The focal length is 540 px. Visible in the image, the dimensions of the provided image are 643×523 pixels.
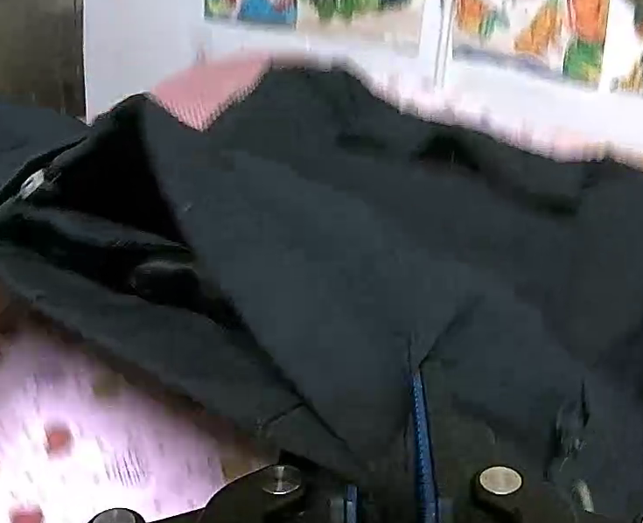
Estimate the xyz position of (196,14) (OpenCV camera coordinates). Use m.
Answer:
(-0.271, -0.505, 1.025)

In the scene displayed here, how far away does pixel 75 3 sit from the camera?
117.2 cm

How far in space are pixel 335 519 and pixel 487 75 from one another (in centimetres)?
86.0

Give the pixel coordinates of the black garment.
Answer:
(375, 224)

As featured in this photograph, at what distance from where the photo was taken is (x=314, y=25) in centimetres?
92.0

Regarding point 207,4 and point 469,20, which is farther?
point 207,4

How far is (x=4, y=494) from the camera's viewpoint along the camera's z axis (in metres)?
0.207

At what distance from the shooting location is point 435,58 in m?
0.849

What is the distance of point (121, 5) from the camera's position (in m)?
1.108

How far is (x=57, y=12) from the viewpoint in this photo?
121.4cm

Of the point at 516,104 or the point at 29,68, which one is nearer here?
the point at 516,104

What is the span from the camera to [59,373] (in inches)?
10.00

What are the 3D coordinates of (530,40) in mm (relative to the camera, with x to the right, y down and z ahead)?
(326, -350, 764)

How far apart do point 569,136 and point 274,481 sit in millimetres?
849

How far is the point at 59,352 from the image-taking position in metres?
0.263

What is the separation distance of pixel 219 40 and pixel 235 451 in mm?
976

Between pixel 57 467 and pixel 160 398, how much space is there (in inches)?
2.46

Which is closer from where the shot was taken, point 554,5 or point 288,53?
point 554,5
